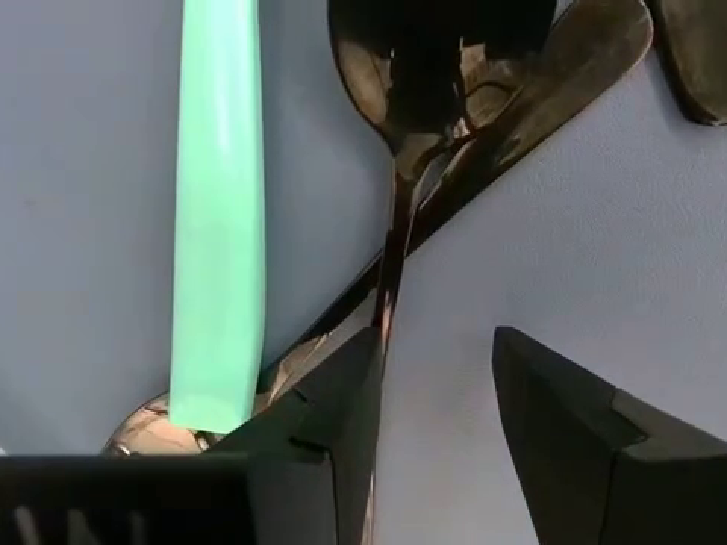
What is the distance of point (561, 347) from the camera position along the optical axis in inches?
4.48

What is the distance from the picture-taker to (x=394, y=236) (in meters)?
0.110

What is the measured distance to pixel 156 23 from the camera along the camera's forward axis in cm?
10.7

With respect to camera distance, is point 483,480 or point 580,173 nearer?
point 580,173

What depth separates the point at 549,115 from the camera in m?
0.098

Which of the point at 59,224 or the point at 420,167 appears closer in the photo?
the point at 420,167

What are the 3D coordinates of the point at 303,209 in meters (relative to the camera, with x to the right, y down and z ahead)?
(-0.013, -0.014, 0.113)

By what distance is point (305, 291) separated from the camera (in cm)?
11.8

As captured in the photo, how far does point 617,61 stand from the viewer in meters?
0.093

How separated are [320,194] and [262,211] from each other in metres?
0.013

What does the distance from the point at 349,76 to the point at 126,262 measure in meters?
0.070

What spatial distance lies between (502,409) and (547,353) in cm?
1.7

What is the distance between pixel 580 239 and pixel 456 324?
34mm

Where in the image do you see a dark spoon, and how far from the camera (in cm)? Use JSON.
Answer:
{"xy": [403, 180], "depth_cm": 10.5}

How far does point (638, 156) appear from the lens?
9.9 centimetres

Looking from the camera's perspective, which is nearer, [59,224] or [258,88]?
[258,88]

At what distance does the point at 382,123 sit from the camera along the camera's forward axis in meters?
0.101

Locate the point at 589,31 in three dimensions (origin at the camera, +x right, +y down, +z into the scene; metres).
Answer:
(0.044, -0.047, 0.092)
